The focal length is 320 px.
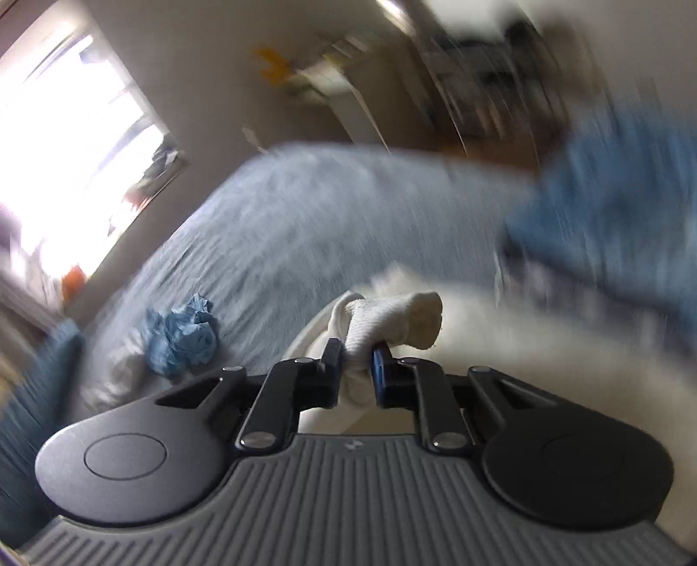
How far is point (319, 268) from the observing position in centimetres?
54.9

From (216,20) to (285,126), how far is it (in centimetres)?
92.5

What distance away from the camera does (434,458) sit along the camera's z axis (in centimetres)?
5.4

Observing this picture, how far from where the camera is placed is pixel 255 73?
5.720 feet

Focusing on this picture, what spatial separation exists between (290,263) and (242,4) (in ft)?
6.74

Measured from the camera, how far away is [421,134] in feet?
5.25

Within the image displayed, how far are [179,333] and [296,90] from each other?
5.236 ft

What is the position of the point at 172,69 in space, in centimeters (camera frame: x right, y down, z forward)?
(-113.2, -126.6, 149.5)

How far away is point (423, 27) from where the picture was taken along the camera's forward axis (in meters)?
1.22

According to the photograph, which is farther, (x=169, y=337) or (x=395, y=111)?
(x=395, y=111)

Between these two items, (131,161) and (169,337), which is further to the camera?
(131,161)

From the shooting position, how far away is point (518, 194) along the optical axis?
0.44 m

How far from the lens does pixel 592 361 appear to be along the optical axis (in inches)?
9.42

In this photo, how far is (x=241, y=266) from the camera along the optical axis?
0.70m

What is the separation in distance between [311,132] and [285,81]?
0.43m

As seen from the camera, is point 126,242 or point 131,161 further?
point 131,161

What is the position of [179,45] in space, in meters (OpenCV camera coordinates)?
(-1.097, -1.423, 1.445)

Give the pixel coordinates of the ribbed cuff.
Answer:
(391, 317)
